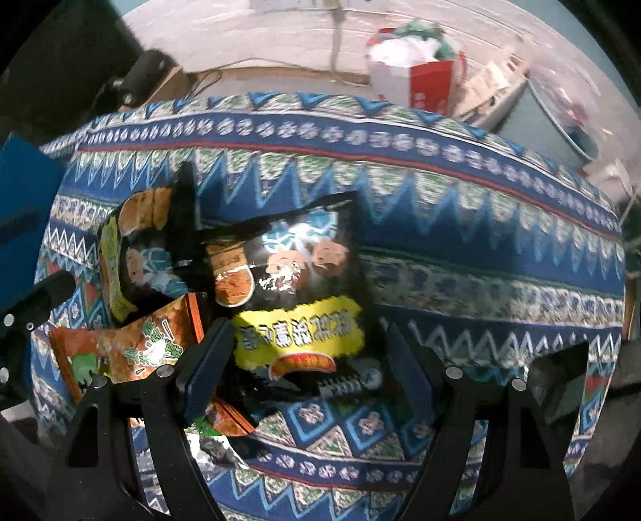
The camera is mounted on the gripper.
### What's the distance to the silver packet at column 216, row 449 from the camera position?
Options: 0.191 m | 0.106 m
0.106 m

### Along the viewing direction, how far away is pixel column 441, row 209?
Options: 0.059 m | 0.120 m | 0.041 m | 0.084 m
0.120 m

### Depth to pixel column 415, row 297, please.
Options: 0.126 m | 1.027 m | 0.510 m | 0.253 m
0.126 m

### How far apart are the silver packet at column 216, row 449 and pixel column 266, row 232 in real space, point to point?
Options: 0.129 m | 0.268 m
0.129 m

